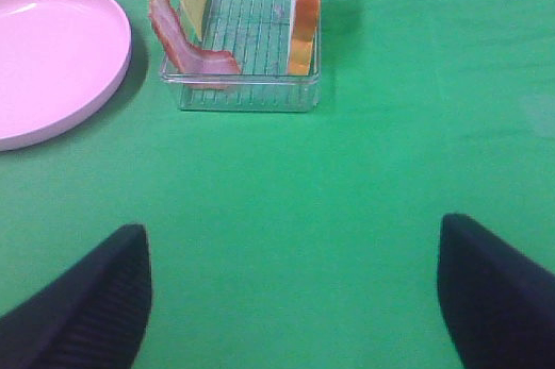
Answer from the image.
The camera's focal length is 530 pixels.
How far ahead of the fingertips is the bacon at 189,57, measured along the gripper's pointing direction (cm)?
37.7 centimeters

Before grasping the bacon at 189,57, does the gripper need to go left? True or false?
true

